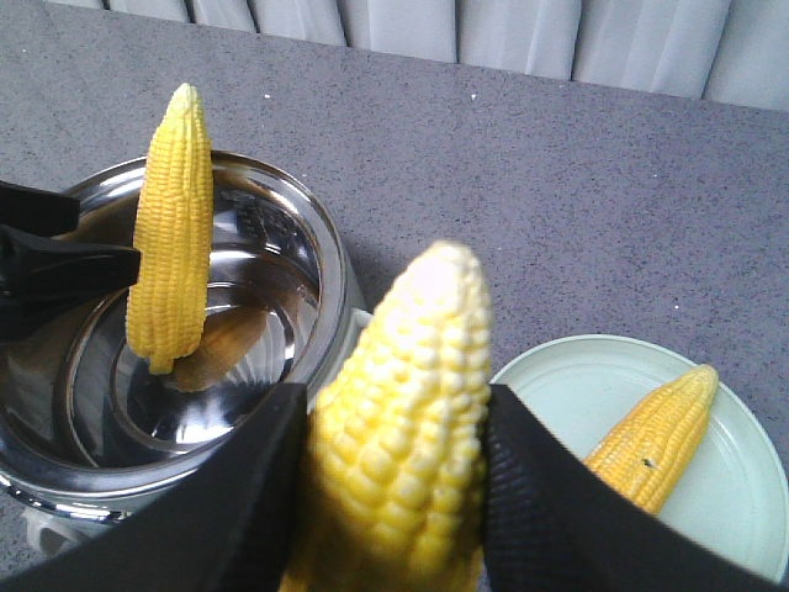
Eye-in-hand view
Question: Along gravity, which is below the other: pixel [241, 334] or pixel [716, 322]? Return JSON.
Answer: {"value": "pixel [716, 322]"}

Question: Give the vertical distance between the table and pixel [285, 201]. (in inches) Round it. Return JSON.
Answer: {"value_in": 5}

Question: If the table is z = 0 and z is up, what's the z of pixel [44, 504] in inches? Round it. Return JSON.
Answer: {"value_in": 5}

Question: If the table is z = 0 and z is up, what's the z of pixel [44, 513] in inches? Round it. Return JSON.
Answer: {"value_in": 4}

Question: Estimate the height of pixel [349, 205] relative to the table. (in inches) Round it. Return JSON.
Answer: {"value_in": 0}

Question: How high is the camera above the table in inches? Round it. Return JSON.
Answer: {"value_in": 17}

